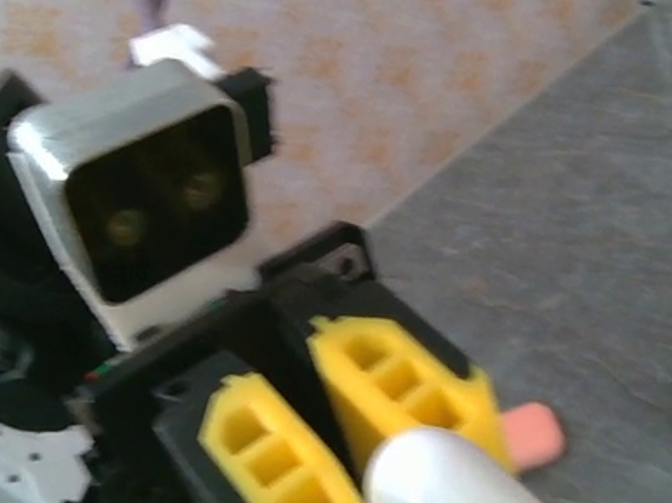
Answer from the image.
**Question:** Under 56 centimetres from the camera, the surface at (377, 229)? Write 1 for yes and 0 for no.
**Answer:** 0

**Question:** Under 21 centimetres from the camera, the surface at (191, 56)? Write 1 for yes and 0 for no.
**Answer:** 1

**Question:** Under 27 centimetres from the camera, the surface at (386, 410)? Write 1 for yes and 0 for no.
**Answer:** 1

